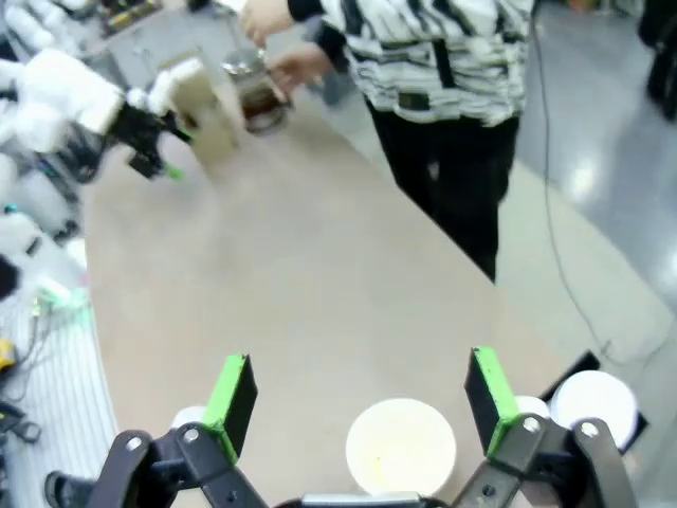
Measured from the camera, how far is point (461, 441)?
423 mm

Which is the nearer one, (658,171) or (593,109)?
(658,171)

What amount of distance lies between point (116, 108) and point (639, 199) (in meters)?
2.278

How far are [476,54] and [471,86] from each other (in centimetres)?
6.0

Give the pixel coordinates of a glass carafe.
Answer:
(254, 95)

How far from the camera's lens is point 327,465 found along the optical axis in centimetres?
43.2

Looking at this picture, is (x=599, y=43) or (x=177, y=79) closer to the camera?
(x=177, y=79)

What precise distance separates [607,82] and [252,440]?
3370mm

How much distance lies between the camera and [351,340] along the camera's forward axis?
52.5 centimetres

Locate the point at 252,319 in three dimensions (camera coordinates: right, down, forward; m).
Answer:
(-0.131, 0.086, 0.567)

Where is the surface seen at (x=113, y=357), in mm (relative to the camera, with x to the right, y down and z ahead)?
(-383, 161, 564)

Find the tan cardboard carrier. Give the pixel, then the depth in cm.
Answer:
(201,106), 76.0 cm

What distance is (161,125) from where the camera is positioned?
0.584 meters

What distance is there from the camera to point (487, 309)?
1.699 ft

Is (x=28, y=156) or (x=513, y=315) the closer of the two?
(x=513, y=315)

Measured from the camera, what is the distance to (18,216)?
26.19 inches

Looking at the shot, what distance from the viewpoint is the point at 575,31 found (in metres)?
2.842

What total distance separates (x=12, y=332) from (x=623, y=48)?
4.856m

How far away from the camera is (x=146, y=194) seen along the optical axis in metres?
0.781
